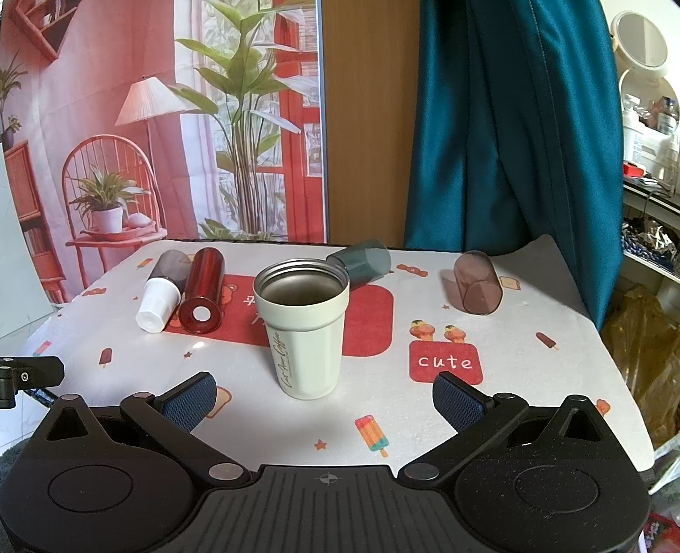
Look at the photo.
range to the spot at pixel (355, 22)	59 cm
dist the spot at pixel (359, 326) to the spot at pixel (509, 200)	38 cm
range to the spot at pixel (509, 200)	57 cm
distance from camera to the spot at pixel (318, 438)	31 cm
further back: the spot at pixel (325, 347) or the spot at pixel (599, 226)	the spot at pixel (599, 226)
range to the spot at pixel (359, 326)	47 cm
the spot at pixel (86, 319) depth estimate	47 cm
